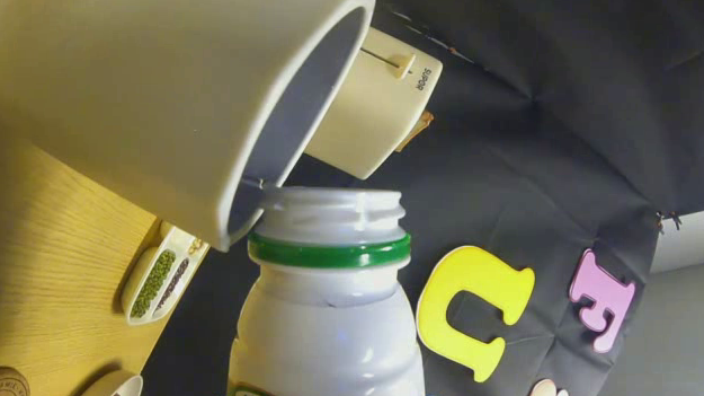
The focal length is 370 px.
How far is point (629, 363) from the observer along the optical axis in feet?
3.367

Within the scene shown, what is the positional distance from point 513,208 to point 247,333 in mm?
1044

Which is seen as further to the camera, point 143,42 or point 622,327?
point 622,327

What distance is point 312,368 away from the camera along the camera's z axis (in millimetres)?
74

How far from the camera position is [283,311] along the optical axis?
7.9 cm

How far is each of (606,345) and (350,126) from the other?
127.0cm

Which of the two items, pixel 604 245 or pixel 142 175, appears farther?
pixel 604 245

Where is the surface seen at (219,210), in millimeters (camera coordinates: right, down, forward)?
(-25, 2, 66)

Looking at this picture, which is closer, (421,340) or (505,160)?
(421,340)

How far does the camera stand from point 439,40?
108.9cm

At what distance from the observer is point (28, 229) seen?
0.462ft

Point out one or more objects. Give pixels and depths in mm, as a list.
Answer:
- small white bottle (326, 386): 73 mm
- cream-coloured box-like appliance (377, 103): 479 mm
- white cup (151, 75): 62 mm

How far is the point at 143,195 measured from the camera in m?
0.075

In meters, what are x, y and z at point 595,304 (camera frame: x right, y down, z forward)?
(0.858, 0.378, 1.034)

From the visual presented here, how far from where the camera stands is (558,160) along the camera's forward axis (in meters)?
1.130

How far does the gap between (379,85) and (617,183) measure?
1.286m

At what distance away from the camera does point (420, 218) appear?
0.887 metres

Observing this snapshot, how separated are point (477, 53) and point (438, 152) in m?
0.466
